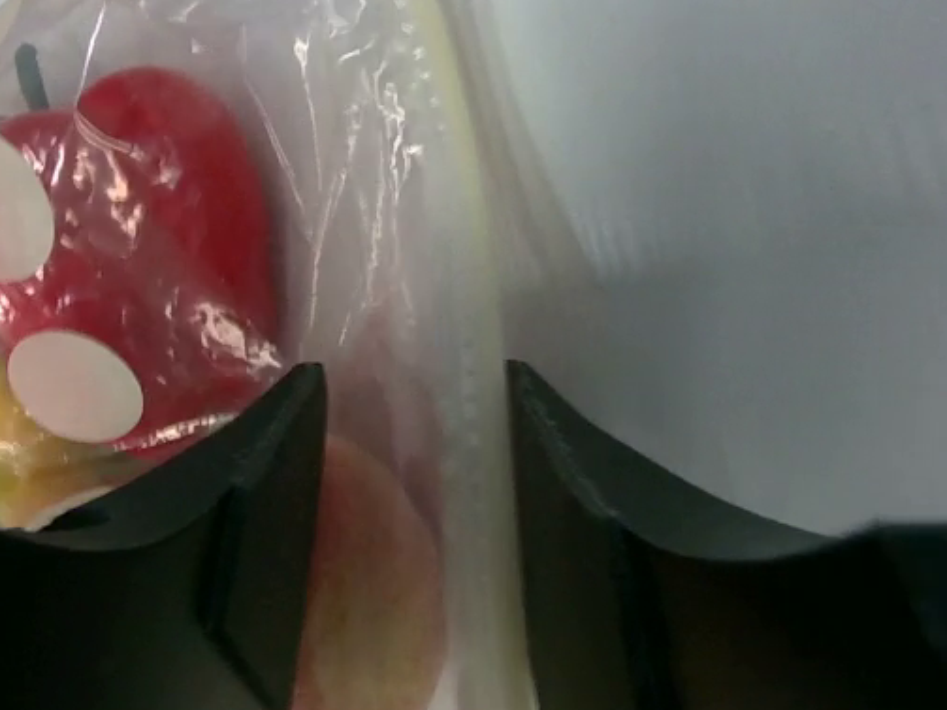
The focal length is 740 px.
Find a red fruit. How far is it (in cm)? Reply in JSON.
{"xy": [373, 643], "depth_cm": 12.3}
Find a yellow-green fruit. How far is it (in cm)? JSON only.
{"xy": [23, 475], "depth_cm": 14.9}
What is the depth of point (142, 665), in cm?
6.1
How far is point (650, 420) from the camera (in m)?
0.133
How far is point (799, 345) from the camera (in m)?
0.115
